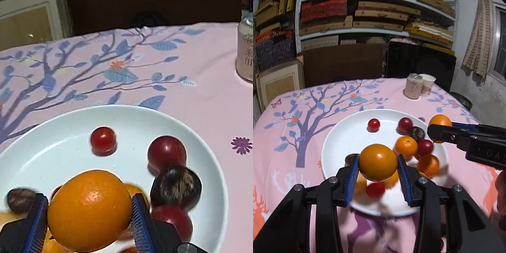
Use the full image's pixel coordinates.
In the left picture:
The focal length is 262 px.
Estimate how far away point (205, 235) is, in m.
0.187
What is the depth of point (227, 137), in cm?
27.8
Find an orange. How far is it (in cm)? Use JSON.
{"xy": [90, 210], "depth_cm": 10.7}
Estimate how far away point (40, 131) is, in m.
0.324
